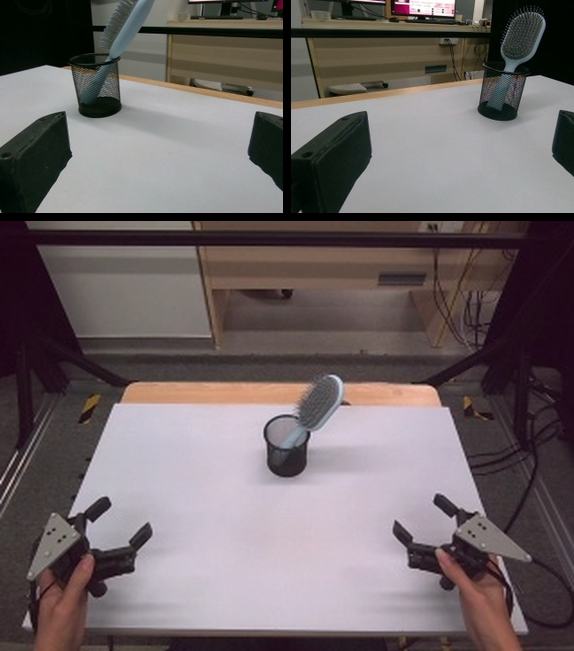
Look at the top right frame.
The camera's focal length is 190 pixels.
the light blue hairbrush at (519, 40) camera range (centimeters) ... 36.8
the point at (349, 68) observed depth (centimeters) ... 137.2
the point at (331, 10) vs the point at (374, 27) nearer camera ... point at (374, 27)
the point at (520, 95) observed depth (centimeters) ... 36.1
